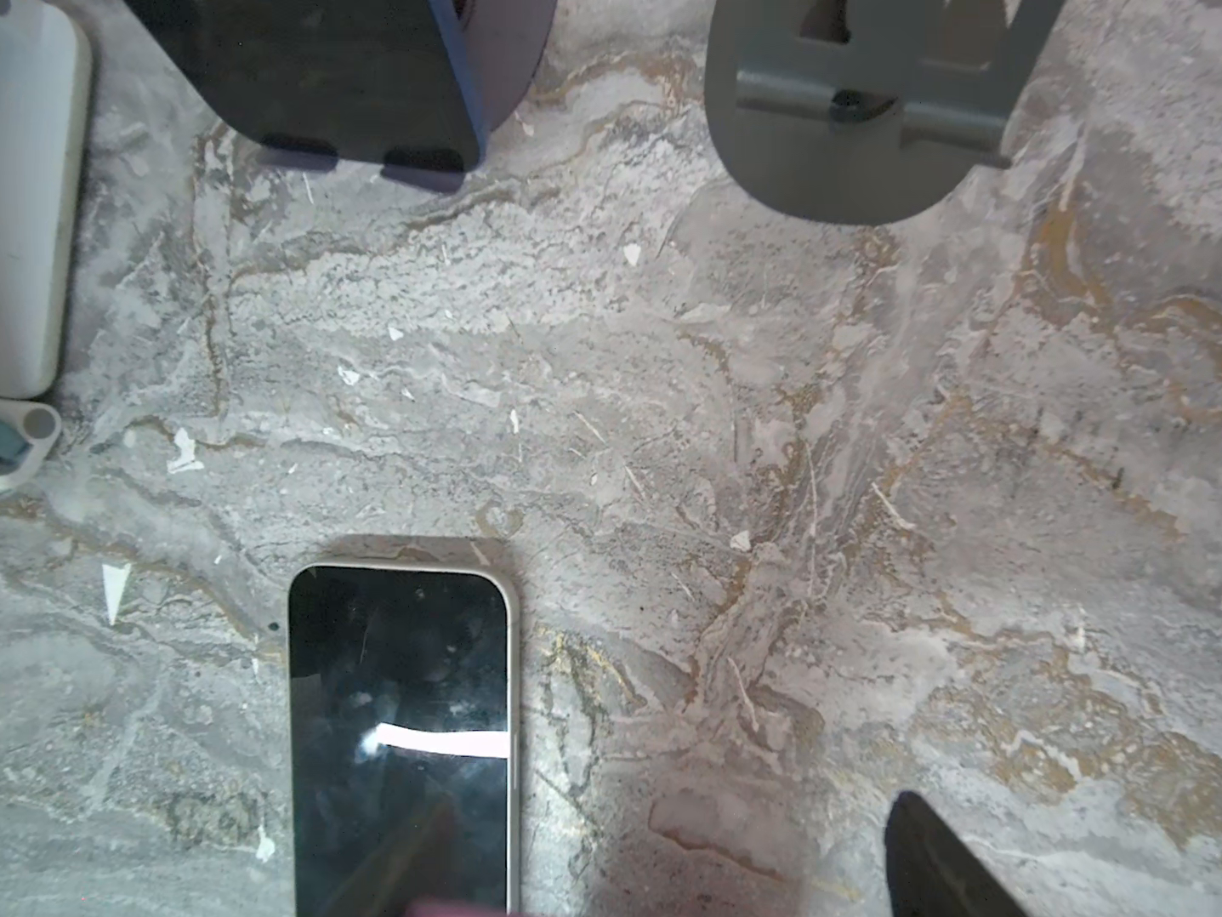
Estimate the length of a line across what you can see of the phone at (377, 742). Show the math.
Physical size: about 7.2 cm
Endpoints: (292, 744), (519, 739)
Size in the image = sqrt((519 - 292)^2 + (744 - 739)^2) = 227 px
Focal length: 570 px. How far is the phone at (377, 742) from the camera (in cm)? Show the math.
Depth = focal length * physical size / size in the image = 570 * 7.2 / 227 = 18.1 cm
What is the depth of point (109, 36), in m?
0.177
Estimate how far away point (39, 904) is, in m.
0.196
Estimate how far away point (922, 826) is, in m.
0.081
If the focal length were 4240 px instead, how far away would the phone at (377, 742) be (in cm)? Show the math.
Depth = focal length * physical size / size in the image = 4240 * 7.2 / 227 = 134.5 cm
